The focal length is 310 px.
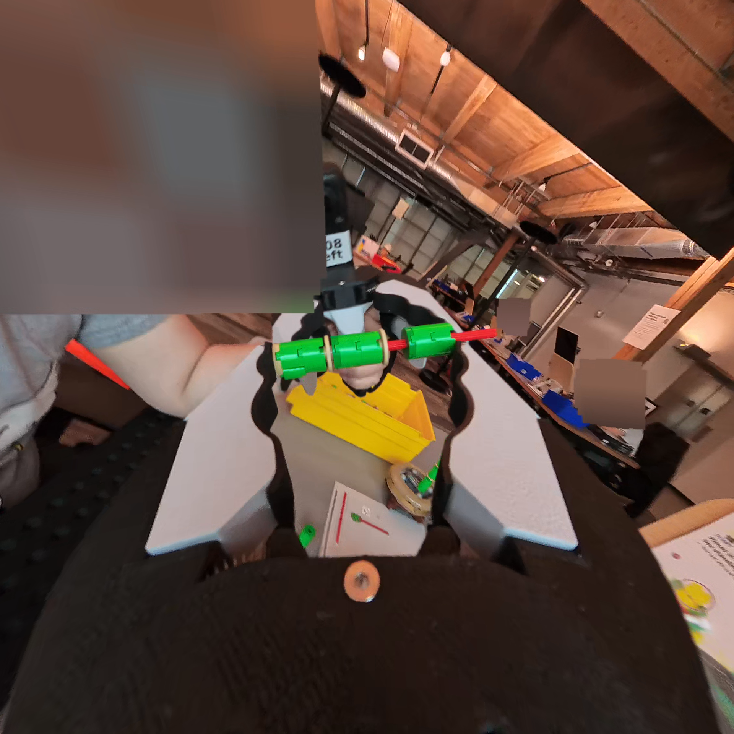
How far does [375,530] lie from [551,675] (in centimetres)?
48.3

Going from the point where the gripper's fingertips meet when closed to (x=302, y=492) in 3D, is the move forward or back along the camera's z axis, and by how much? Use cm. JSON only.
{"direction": "forward", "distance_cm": 31.2}

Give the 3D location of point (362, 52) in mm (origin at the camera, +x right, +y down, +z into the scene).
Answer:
(-62, -4885, 4778)

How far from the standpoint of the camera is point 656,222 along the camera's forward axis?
14.927 ft

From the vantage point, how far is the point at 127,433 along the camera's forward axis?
378mm

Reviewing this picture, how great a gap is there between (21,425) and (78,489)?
0.08 m

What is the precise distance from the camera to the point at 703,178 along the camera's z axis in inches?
94.81

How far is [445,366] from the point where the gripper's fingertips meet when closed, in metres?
3.80

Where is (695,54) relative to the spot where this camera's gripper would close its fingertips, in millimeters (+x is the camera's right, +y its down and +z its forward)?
(2275, -2149, 1977)

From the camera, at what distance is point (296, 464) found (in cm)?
50.4

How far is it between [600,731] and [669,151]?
364.8cm

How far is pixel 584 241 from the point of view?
16.369 feet

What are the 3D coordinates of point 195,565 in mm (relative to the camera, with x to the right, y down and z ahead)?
(-31, 36, 56)

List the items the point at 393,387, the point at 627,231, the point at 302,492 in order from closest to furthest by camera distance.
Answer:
the point at 302,492 < the point at 393,387 < the point at 627,231

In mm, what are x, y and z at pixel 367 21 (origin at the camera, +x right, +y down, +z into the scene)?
(3, -4831, 4312)

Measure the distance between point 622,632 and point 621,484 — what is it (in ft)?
11.73

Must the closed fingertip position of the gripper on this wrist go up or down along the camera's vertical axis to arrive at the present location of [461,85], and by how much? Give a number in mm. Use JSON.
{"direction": "up", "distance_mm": 4100}

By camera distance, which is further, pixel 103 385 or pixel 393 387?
pixel 393 387

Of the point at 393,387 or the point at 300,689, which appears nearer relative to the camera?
the point at 300,689

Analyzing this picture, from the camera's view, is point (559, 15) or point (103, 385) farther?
point (559, 15)

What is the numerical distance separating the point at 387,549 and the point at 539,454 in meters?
0.46

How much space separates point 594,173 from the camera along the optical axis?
4609 millimetres

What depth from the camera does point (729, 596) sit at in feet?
1.03

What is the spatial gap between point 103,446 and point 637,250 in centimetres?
550.9

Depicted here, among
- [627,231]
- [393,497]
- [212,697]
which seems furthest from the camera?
[627,231]

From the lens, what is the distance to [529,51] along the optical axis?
84.24 inches

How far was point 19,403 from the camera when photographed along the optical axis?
28.7 centimetres
